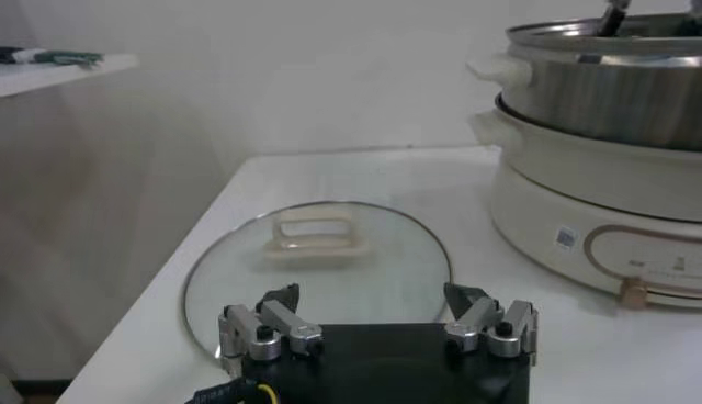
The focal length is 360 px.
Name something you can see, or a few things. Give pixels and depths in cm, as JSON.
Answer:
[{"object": "cover", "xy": [330, 257], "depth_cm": 41.0}]

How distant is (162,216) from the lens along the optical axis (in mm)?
782

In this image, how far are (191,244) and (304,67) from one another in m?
0.365

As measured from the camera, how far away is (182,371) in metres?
0.293

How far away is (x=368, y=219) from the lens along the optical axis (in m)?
0.475

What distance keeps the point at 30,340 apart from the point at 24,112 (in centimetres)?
66.8

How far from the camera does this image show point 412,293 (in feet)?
1.166

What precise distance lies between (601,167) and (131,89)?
738 mm

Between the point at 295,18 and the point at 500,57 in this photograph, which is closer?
the point at 500,57

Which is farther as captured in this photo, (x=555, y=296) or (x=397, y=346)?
(x=555, y=296)

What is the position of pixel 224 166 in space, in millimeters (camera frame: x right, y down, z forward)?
(-263, -79, 728)

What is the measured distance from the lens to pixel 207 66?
64.0 cm

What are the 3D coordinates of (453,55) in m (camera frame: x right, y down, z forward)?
(0.172, -0.260, 0.624)

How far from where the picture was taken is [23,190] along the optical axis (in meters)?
0.752

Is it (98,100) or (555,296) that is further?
(98,100)

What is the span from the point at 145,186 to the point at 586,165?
0.775m

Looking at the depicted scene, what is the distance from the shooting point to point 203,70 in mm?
644

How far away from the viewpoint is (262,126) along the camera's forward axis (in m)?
0.690
